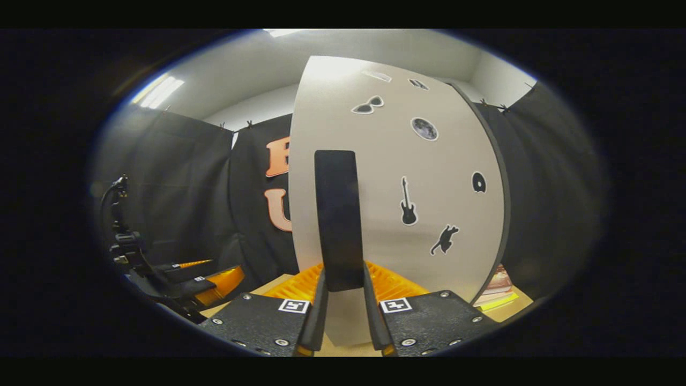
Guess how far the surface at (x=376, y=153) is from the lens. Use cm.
17.2
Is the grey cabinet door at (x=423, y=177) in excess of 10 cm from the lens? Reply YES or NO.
YES.
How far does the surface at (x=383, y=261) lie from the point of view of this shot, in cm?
15.3
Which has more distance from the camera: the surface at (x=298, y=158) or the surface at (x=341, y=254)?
surface at (x=298, y=158)
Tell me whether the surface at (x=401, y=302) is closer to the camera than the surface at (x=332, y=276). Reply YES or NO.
YES.
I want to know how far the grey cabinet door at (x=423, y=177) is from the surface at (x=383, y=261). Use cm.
11.1
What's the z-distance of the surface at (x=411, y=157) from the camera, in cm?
17.7
